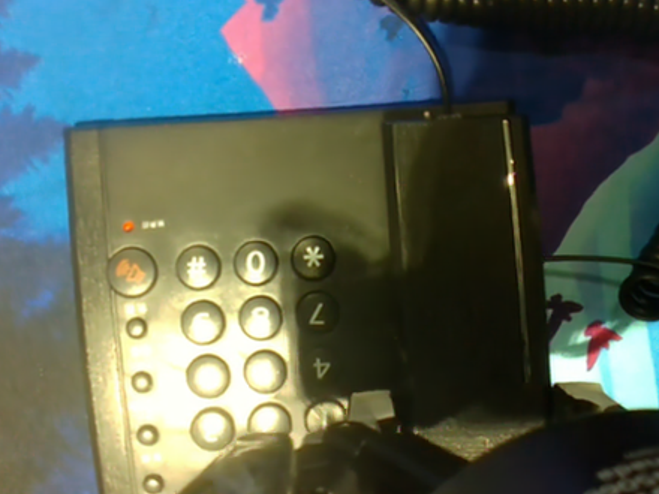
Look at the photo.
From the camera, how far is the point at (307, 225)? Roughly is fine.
Around 9 in.

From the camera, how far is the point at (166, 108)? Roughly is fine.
Around 9 in.

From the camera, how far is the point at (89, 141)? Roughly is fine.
Around 9 in.

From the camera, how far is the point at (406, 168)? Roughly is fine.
Around 8 in.

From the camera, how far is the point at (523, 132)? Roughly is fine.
Around 8 in.

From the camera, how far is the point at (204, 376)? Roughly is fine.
Around 9 in.

